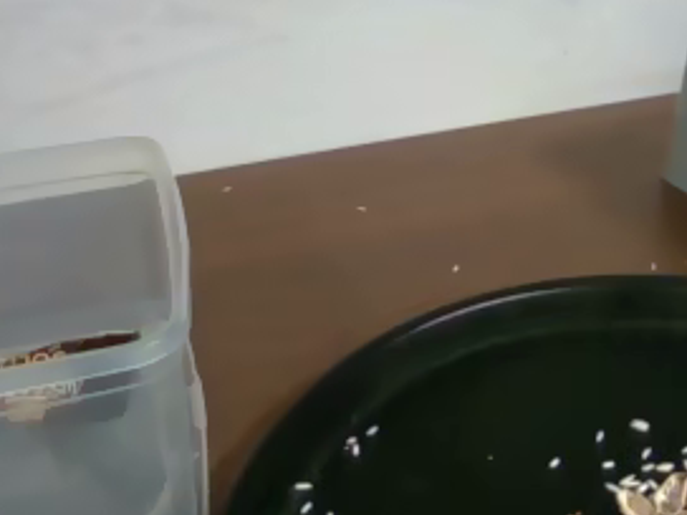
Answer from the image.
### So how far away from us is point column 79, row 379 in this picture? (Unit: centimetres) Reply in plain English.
The depth is 24.3 cm.

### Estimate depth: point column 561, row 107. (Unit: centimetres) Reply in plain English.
Looks like 69.9 cm.

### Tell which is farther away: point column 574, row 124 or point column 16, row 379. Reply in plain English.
Farther: point column 574, row 124

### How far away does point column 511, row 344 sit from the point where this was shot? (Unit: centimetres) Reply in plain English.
About 40.5 cm.

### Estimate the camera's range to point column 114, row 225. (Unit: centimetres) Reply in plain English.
Approximately 41.1 cm.

